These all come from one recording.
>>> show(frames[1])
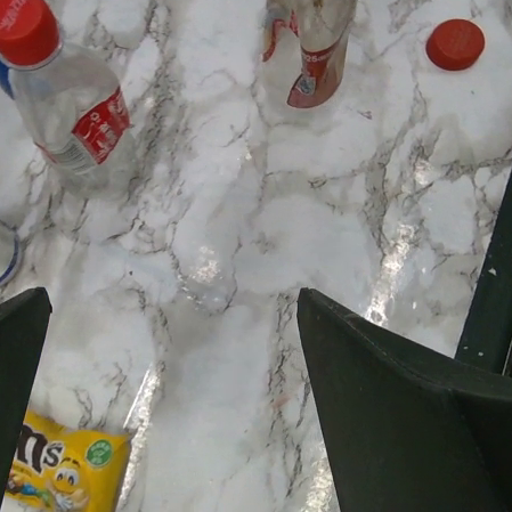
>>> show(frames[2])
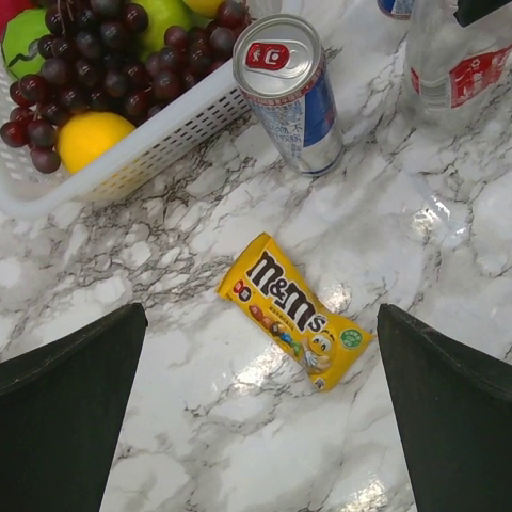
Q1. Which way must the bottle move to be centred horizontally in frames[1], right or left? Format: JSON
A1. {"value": "right"}

